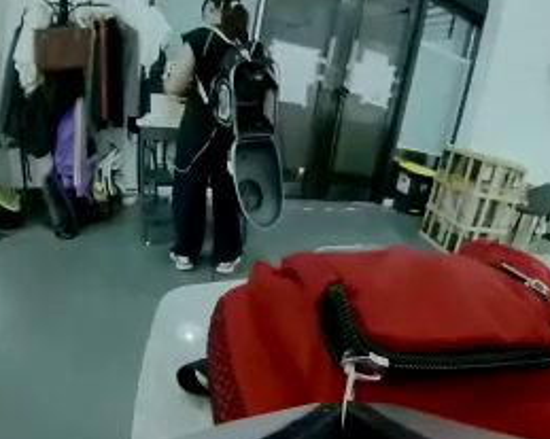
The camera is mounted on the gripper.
1. Roughly how far is point (52, 285) from point (126, 321) in the actual scene in feet?
Going straight from point (52, 285) to point (126, 321) covers 1.8 ft.
2. what's the real distance point (166, 232) to point (179, 153)
I need it in feet.
Point (166, 232) and point (179, 153) sit about 2.5 ft from each other.
3. point (126, 321) further from lens than point (181, 221)
Return a boolean.
False
